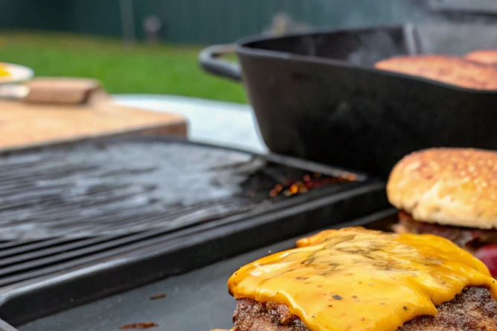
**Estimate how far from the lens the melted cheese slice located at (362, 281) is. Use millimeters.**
447 millimeters

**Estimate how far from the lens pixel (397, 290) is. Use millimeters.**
443 millimeters

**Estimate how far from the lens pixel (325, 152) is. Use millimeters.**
756 millimeters

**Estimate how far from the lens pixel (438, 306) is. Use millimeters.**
456 millimeters

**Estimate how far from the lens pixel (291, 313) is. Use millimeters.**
440 millimeters

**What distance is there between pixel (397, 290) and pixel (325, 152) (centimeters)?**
33 centimeters

